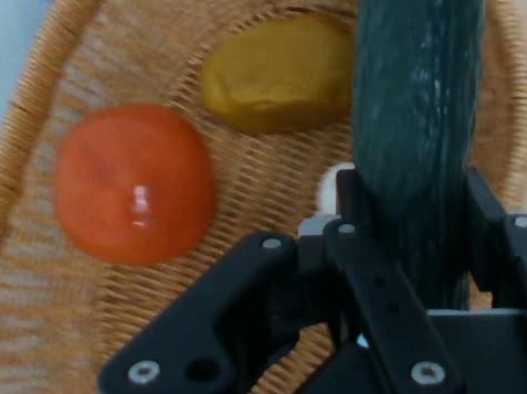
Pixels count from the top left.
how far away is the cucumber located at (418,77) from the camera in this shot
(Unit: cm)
17.2 cm

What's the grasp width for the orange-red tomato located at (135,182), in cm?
8.2 cm

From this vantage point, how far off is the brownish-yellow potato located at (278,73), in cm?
32.4 cm

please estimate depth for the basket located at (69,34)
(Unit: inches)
14.5 in

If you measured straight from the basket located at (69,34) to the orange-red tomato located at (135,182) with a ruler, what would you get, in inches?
3.8 in

